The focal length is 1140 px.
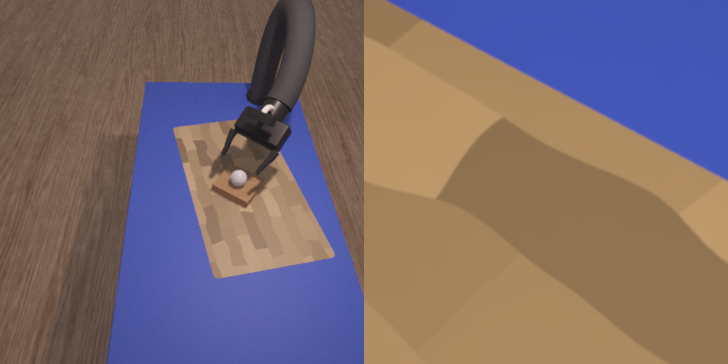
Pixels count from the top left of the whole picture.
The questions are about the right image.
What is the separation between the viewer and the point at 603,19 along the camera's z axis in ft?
1.099

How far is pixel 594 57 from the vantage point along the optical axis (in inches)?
12.75

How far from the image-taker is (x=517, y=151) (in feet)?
0.987

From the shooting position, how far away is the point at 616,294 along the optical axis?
265mm

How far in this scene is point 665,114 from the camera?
1.001 feet
